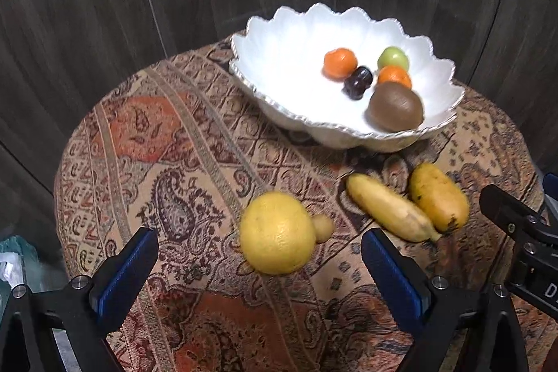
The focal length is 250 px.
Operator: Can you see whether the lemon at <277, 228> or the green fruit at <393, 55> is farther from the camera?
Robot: green fruit
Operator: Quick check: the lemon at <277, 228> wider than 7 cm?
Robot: No
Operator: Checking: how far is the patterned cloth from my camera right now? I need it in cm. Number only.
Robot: 26.2
